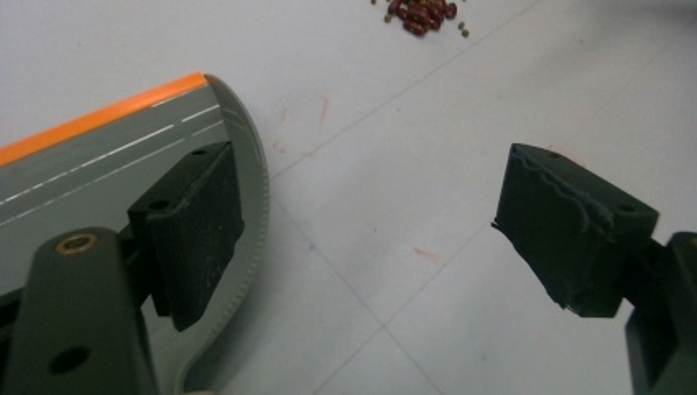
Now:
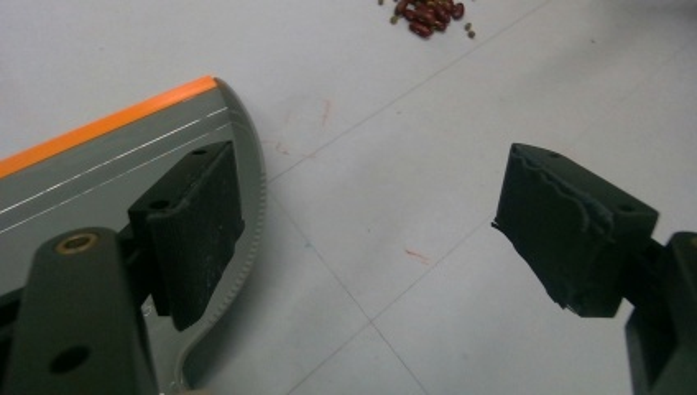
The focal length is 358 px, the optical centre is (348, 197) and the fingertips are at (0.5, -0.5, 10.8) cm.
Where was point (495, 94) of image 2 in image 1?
[492, 92]
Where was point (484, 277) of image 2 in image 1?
[495, 275]
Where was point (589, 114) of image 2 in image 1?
[584, 110]
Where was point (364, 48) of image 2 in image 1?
[359, 46]
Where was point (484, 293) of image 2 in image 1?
[497, 292]
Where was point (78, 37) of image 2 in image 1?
[52, 31]
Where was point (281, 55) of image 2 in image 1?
[275, 52]
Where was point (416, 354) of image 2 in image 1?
[433, 359]
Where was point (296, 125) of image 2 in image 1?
[293, 123]
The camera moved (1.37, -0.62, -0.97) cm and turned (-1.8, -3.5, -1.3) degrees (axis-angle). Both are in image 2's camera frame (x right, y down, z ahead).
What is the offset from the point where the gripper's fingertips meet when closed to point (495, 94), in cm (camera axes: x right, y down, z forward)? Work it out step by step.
Same point in image 1: (492, 92)
Lens distortion: small
Without the rotation = (492, 92) rotated by (1.8, 3.5, 1.3) degrees = (522, 80)
Parallax in x = 522 − 495 = 27 px
Pixels from centre = 522 − 348 = 174 px
Depth = (focal length × move right − pixels from centre × move ahead) / parallax = (358 × 1.37 − 174 × (-0.97)) / 27 = (490.46 − (-168.78)) / 27 = 659.24 / 27 = 24.4 cm
Right of the camera = (x − centre x) × depth / focal length = (495 − 348) × 24.4 / 358 = 10.0 cm
Down from the camera = (y − centre y) × depth / focal length = (94 − 197) × 24.4 / 358 = -7.0 cm
Offset = (right, down, depth) − fingertips = (10.0, -7.0, 24.4) − (0.5, -0.5, 10.8) = (9.5, -6.5, 13.6) cm
Is that point where the fingertips would close? no
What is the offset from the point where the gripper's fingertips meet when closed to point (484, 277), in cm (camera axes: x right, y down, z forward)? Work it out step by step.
Same point in image 1: (495, 275)
Lens distortion: small
Without the rotation = (495, 275) rotated by (1.8, 3.5, 1.3) degrees = (518, 269)
Parallax in x = 518 − 484 = 34 px
Pixels from centre = 518 − 348 = 170 px
Depth = (focal length × move right − pixels from centre × move ahead) / parallax = (358 × 1.37 − 170 × (-0.97)) / 34 = (490.46 − (-164.9)) / 34 = 655.36 / 34 = 19.3 cm
Right of the camera = (x − centre x) × depth / focal length = (484 − 348) × 19.3 / 358 = 7.3 cm
Down from the camera = (y − centre y) × depth / focal length = (277 − 197) × 19.3 / 358 = 4.3 cm
Offset = (right, down, depth) − fingertips = (7.3, 4.3, 19.3) − (0.5, -0.5, 10.8) = (6.8, 4.8, 8.5) cm
Is that point where the fingertips would close? no
